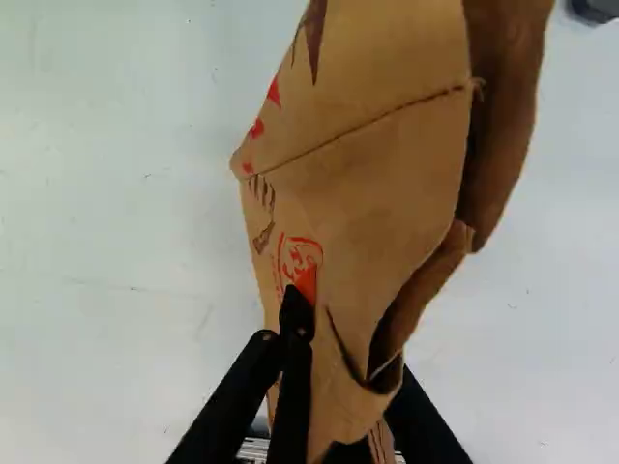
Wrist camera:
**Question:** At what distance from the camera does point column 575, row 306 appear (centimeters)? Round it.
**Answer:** 42

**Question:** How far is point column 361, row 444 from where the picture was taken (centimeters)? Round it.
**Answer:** 8

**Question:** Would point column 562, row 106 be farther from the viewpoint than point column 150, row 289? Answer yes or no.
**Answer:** no

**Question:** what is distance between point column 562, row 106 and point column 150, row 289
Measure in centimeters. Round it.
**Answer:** 72

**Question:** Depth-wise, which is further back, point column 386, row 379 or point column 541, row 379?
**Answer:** point column 541, row 379

